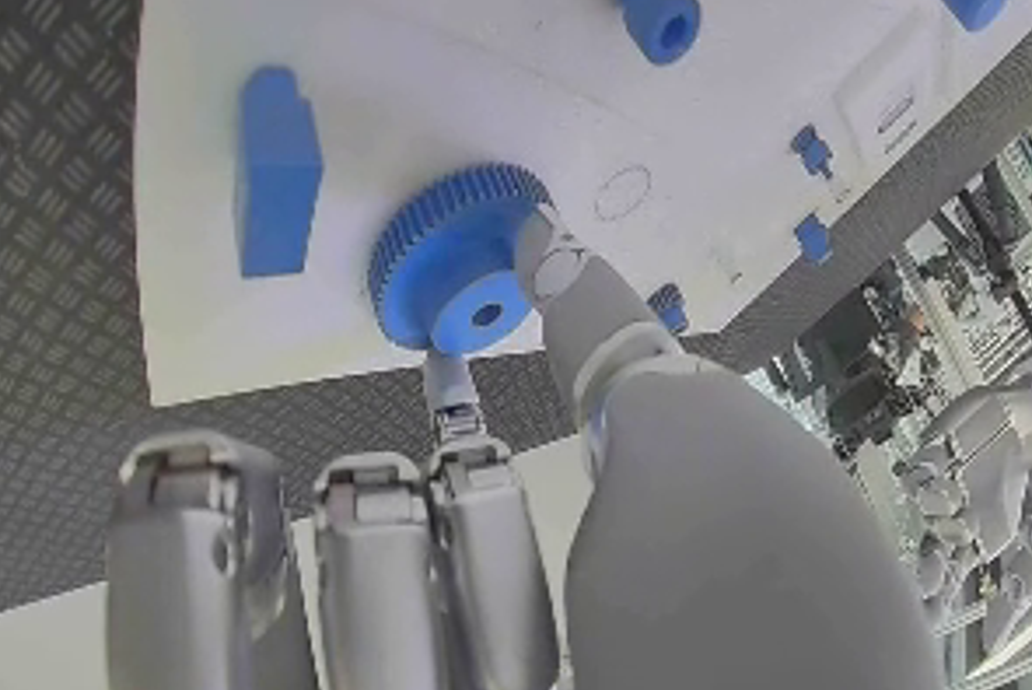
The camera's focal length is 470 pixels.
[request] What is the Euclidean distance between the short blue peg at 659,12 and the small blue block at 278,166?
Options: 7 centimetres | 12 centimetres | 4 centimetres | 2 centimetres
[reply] 7 centimetres
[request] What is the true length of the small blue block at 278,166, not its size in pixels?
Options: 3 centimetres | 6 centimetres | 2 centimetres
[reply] 3 centimetres
